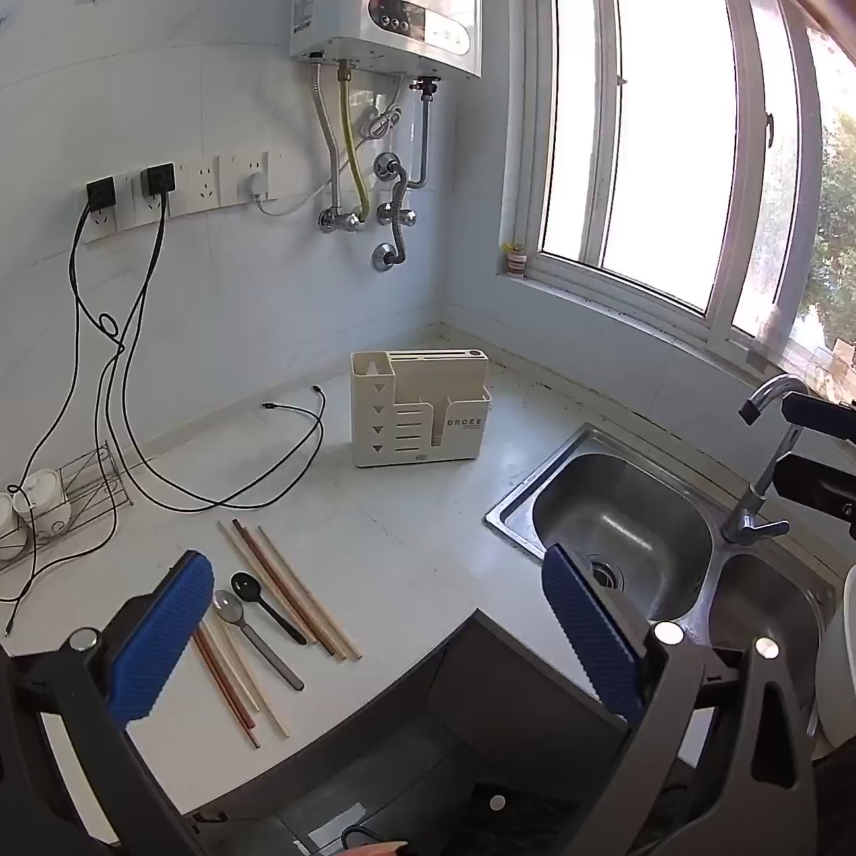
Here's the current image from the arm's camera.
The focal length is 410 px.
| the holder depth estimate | 0.594m. |
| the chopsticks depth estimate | 0.481m. |
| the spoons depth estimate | 0.409m. |
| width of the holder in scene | 0.211m. |
